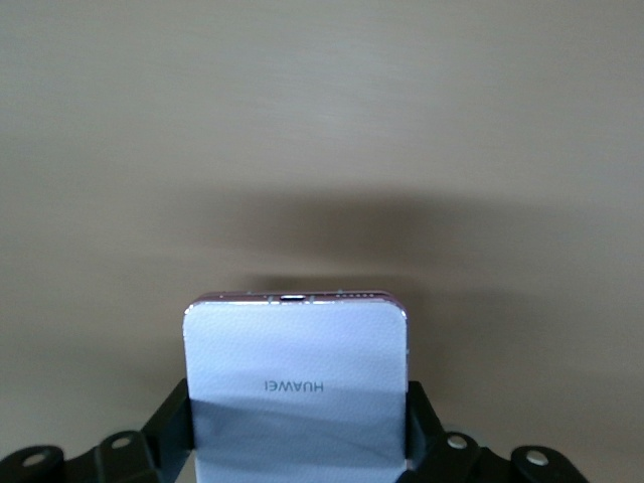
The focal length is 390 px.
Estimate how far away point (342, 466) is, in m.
0.128
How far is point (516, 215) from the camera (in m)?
0.178
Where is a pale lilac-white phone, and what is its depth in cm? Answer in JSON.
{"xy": [298, 374], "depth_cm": 12.5}
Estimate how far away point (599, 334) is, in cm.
18.8
